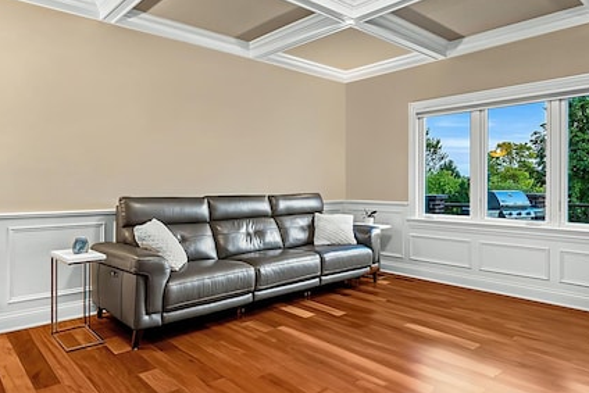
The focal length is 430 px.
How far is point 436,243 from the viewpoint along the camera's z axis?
5171mm

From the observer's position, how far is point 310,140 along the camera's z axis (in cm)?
565

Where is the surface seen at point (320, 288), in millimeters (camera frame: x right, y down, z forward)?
(257, 965, 4657)

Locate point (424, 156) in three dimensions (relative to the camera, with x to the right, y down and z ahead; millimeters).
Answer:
(1567, -499, 5419)

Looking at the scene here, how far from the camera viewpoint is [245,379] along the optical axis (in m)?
2.55

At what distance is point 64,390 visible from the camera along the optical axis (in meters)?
2.33

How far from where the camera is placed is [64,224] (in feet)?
11.4

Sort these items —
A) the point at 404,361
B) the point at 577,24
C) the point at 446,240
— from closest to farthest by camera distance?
the point at 404,361
the point at 577,24
the point at 446,240

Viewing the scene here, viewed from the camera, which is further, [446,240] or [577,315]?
[446,240]

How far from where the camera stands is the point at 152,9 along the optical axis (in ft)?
12.2

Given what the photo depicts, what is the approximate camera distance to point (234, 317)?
12.1 ft

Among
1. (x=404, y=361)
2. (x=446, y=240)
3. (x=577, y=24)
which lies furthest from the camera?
(x=446, y=240)

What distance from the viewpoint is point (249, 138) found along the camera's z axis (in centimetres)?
492

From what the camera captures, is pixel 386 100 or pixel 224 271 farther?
pixel 386 100

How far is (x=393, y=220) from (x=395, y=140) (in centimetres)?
99

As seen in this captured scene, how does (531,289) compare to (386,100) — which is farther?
(386,100)

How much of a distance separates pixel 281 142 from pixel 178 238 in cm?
203

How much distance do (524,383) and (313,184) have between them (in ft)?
11.4

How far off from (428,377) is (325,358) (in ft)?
2.06

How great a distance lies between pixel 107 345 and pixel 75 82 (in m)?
2.14

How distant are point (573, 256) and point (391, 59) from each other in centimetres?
284

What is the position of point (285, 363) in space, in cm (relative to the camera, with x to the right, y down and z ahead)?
(-7, 106, 280)

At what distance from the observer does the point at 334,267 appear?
14.3 ft
